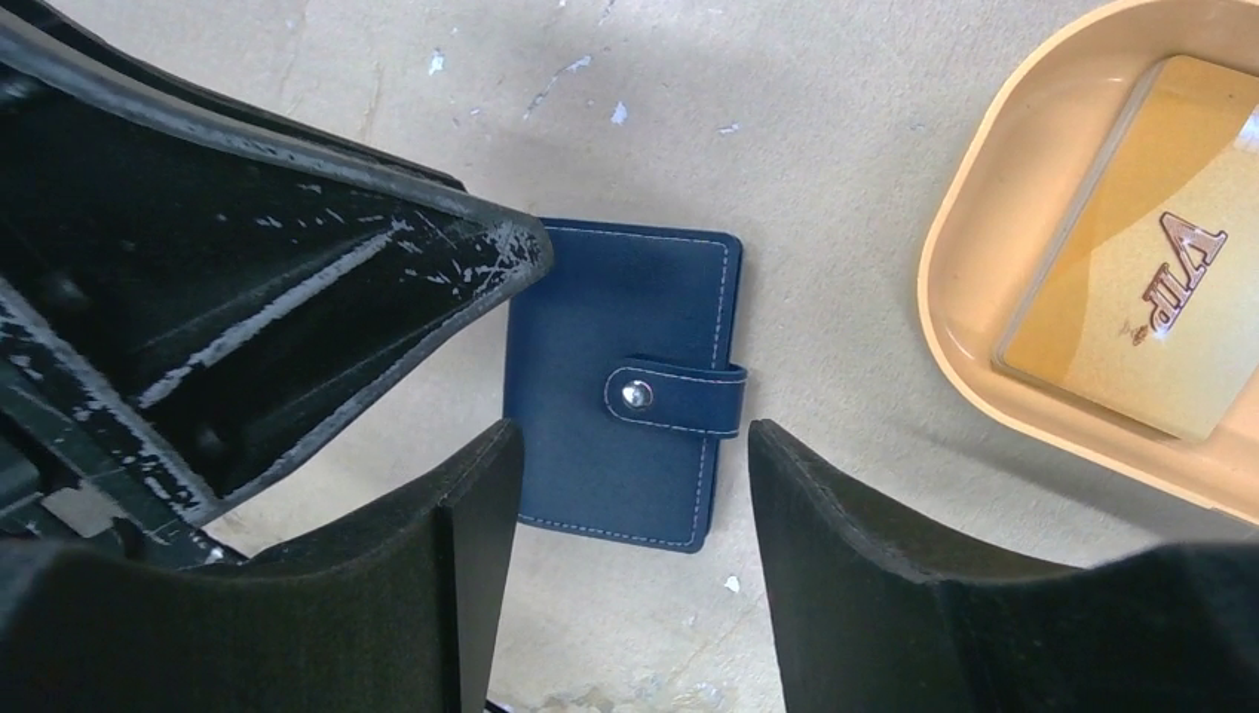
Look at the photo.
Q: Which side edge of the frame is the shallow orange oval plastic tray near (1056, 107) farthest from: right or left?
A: left
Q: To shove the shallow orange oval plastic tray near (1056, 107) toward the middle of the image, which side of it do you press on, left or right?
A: right
